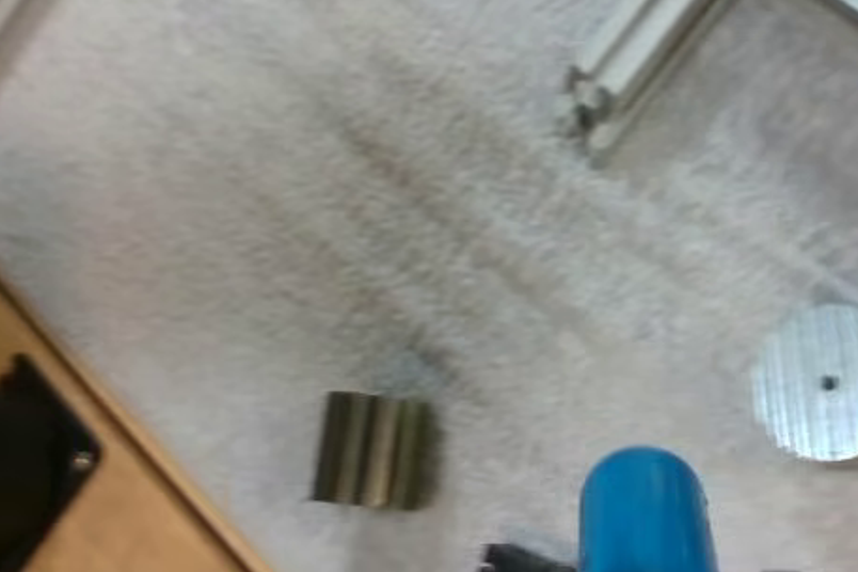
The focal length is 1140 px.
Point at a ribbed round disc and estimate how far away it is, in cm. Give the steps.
Location: (834, 377)
Edges: (834, 305), (834, 461)
Span in pixels = 461 - 305 = 156 px
Physical span ≈ 4.9 cm
Depth = focal length · physical span / span in pixels = 1140 · 4.9 / 156 = 35.8 cm
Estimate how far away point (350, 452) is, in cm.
41.4
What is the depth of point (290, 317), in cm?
48.2
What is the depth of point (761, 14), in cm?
42.1
